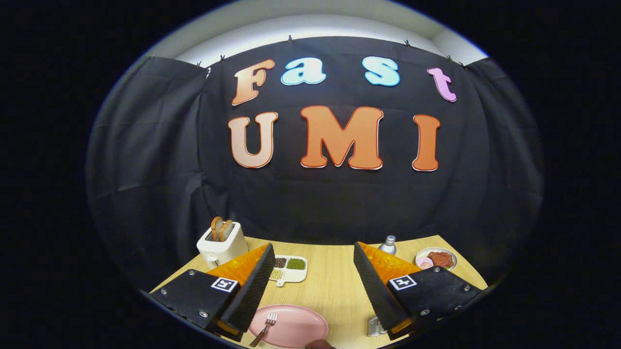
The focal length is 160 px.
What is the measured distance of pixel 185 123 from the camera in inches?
27.23

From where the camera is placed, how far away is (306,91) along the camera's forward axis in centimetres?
61.0

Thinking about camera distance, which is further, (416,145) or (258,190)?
(258,190)

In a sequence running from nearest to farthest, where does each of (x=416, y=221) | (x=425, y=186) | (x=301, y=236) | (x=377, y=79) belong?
1. (x=377, y=79)
2. (x=425, y=186)
3. (x=416, y=221)
4. (x=301, y=236)

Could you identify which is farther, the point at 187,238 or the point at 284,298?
the point at 187,238

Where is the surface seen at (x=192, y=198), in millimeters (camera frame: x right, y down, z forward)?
(-743, 126, 760)

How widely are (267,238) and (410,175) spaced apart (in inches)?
34.54

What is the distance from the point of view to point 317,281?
16.91 inches

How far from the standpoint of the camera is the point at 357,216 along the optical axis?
72.1 cm

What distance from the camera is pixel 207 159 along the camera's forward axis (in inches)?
32.39

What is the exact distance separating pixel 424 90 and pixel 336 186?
70.1cm

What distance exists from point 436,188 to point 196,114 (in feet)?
4.835

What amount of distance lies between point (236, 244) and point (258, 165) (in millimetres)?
452

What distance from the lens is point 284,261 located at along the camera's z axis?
0.524m

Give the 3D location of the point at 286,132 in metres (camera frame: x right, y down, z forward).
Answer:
(-0.123, -0.253, 0.678)

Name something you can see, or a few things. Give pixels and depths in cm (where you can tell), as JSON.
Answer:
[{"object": "metal bottle", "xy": [388, 245], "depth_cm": 39.1}, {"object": "wire cutlery holder", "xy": [374, 326]}, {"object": "pink plate", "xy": [296, 322]}, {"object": "silver fork", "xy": [268, 323]}, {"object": "white toaster", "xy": [222, 243], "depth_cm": 39.7}]

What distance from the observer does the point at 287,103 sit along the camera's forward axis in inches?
25.26

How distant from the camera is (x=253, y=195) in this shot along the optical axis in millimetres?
815
